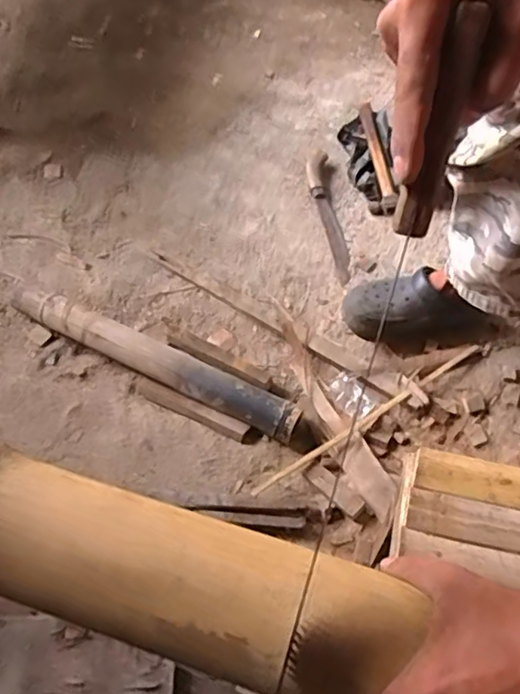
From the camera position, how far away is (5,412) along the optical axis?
0.996 metres

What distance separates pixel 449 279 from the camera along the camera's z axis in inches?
39.07

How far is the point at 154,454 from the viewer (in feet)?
3.130

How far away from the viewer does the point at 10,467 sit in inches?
16.89

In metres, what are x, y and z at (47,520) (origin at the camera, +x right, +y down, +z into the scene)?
(-0.142, 0.117, 0.412)

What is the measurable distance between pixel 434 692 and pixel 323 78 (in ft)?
4.821

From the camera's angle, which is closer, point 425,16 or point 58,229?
point 425,16

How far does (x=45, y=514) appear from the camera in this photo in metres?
0.414

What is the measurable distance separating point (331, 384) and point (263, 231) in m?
0.383

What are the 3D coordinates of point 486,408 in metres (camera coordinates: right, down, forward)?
(0.388, 0.106, 1.007)

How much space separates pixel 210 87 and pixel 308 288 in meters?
0.662

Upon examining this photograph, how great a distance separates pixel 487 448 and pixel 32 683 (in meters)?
0.739

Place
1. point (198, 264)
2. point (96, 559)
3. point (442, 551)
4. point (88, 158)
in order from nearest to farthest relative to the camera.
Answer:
point (96, 559) → point (442, 551) → point (198, 264) → point (88, 158)

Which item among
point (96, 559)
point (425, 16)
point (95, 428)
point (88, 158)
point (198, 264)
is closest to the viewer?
point (425, 16)

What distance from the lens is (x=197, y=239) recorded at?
123.4cm

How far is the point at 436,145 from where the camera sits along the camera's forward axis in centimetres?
30.2

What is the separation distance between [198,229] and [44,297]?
335 mm

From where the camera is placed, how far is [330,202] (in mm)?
1279

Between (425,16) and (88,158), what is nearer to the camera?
(425,16)

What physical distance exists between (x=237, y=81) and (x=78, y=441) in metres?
1.006

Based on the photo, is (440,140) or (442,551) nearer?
(440,140)

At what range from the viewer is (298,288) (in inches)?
45.55

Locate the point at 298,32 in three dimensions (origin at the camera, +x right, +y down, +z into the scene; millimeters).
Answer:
(106, -834, 1612)
